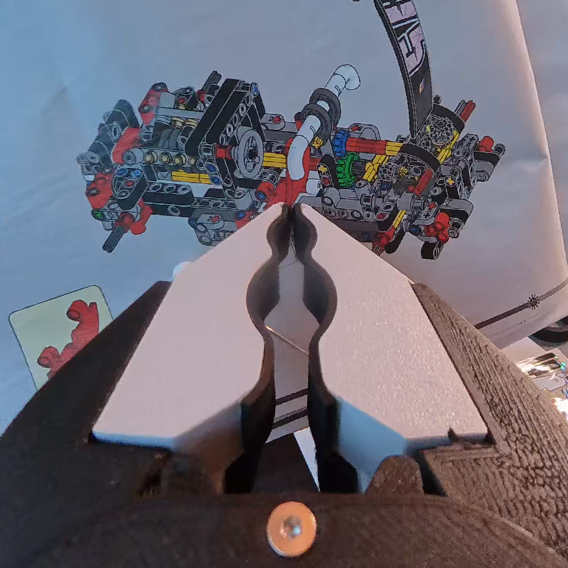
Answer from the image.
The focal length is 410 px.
In this image, the depth of the point at (403, 473) is roughly 0.062m.
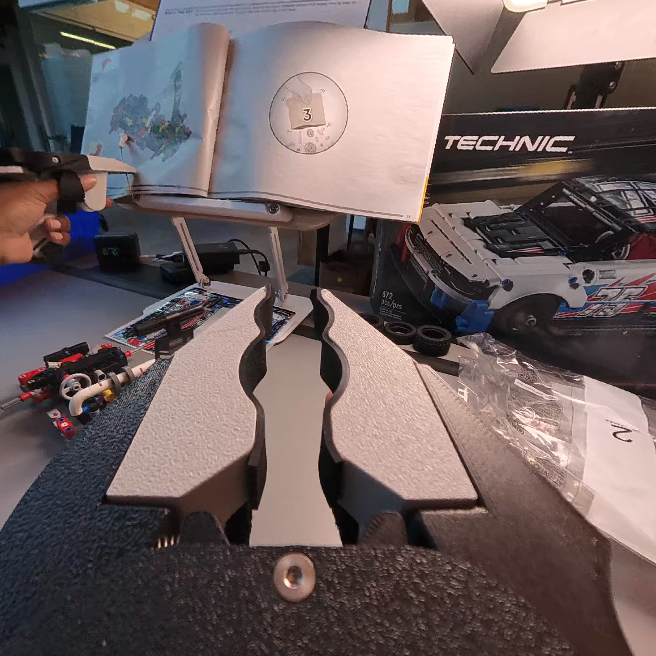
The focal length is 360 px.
In this image, the depth of the point at (501, 370) is roughly 0.376m.
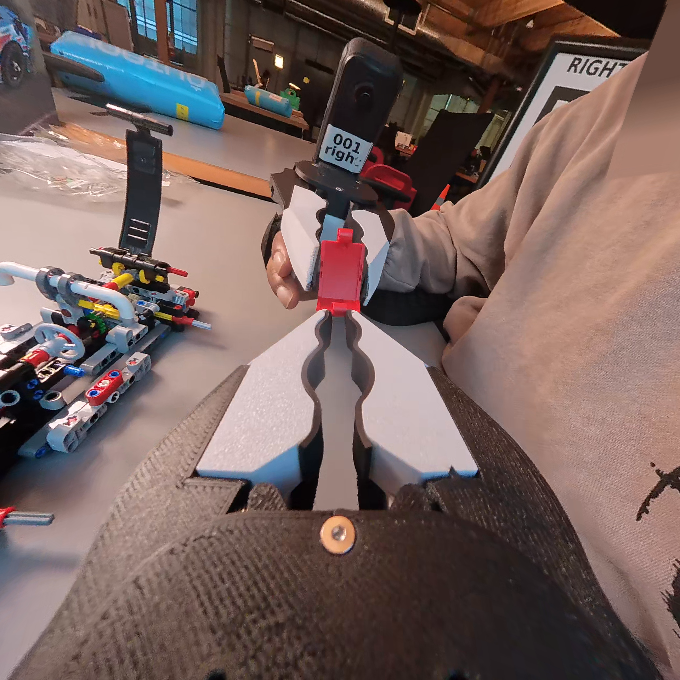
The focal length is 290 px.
In this image, the depth of the point at (186, 671) is roughly 0.037m.
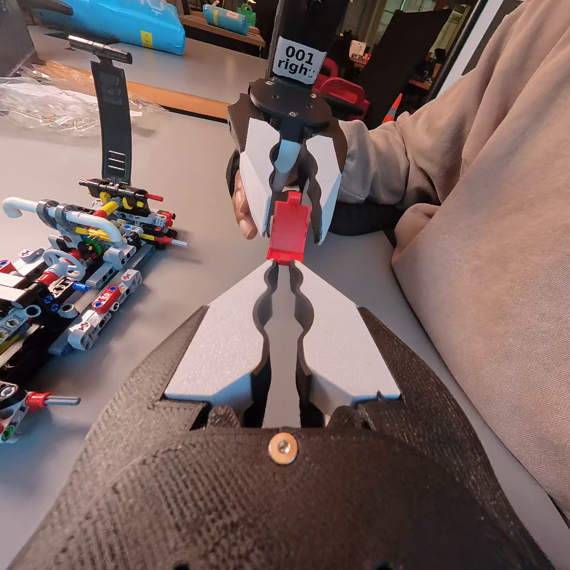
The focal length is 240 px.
In this image, the depth of the point at (485, 164) is roughly 0.221m.
